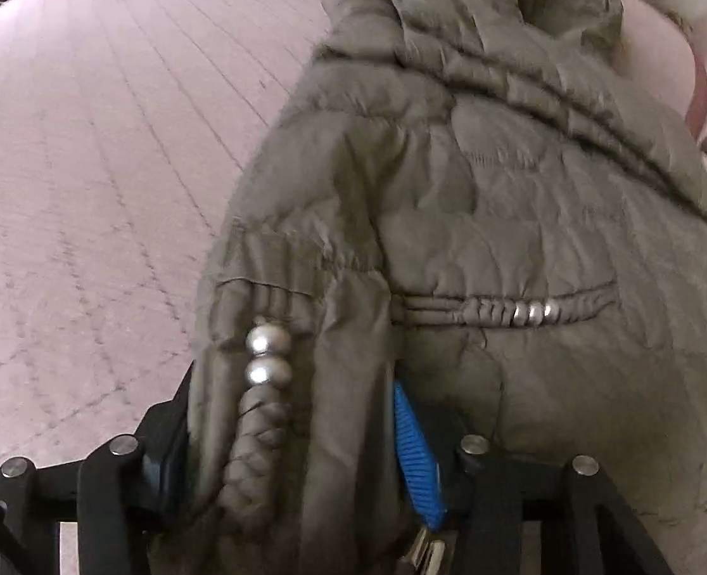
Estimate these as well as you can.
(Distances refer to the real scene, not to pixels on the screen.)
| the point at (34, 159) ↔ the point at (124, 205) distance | 3.4 inches |
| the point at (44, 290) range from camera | 5.5 inches |
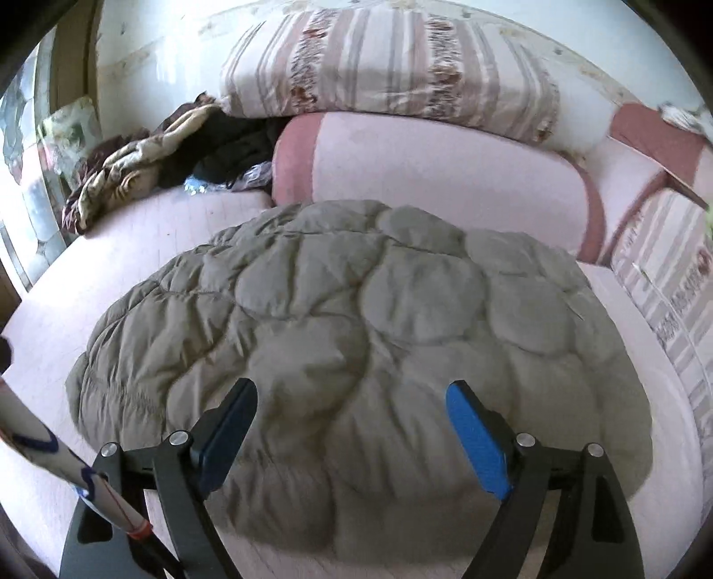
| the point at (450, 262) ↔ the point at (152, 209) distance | 25.3 inches |
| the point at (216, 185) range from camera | 21.2 inches |
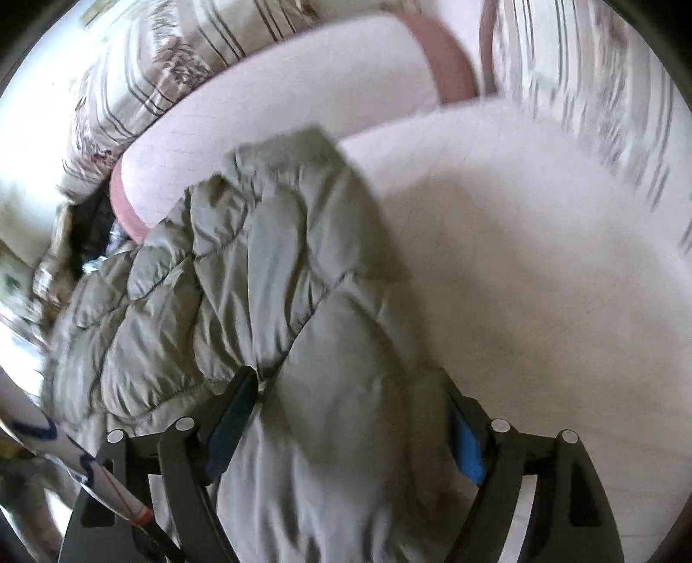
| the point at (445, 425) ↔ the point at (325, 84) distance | 18.4 inches |
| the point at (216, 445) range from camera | 2.7 inches |
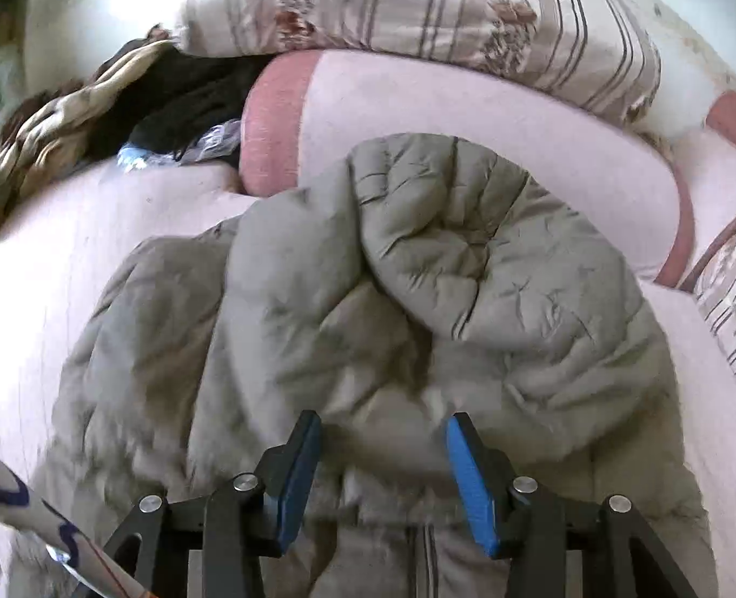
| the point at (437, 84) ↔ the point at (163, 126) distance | 16.7 inches |
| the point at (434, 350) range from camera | 6.1 inches |
